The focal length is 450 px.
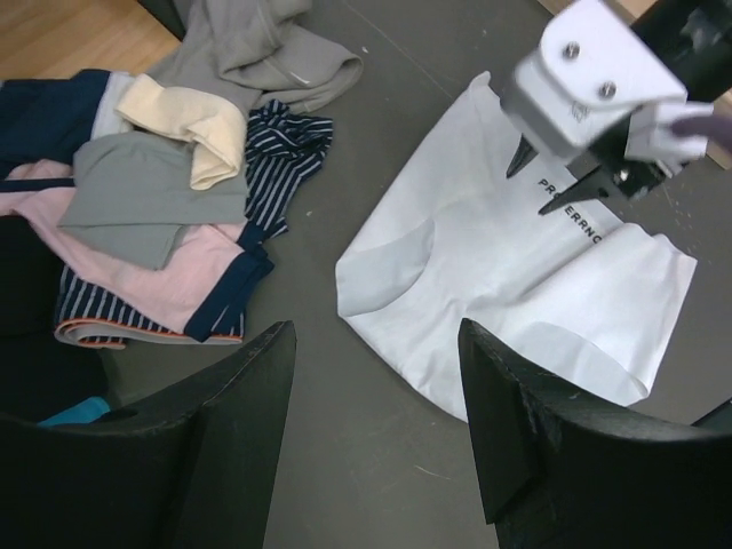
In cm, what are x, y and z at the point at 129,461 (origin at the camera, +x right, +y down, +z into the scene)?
(-2.9, 2.2, 5.2)

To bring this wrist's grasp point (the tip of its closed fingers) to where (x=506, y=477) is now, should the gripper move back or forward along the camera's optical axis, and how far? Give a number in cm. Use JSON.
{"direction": "back", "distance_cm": 5.5}

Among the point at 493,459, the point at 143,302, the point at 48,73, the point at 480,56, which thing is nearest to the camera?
the point at 493,459

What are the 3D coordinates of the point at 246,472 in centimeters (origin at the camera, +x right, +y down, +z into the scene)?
(-2.7, 4.3, 9.6)

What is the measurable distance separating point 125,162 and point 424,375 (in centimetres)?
26.2

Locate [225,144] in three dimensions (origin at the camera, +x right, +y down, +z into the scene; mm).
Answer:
(-102, -91, 311)

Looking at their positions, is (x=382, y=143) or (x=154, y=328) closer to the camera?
(x=154, y=328)

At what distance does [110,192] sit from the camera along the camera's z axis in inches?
11.86

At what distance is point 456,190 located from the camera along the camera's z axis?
369 mm

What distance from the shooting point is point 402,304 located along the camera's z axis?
342 millimetres

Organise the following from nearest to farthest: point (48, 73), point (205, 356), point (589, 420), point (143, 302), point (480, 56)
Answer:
point (589, 420) < point (143, 302) < point (205, 356) < point (48, 73) < point (480, 56)

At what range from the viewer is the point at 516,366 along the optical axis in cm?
10.1

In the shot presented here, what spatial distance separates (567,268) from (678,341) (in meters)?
0.108

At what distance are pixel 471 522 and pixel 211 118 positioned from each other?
13.31 inches

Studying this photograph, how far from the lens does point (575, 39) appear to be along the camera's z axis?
0.538ft

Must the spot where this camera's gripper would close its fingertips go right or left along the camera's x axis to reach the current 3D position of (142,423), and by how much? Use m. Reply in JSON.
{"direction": "left", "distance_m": 0.035}

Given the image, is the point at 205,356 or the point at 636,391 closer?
the point at 205,356

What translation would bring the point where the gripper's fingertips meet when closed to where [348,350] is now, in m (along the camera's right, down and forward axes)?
(-0.018, 0.037, 0.183)

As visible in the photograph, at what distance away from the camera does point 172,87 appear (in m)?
0.330

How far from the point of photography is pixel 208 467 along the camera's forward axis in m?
0.076

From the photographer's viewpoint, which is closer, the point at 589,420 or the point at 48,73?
the point at 589,420

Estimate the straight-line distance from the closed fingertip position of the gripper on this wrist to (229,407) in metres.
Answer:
0.070

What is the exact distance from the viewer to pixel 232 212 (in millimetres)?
315

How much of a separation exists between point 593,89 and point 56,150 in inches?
13.33

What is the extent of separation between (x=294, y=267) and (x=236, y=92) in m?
0.136

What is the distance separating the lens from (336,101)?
377 mm

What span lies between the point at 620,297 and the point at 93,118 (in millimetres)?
429
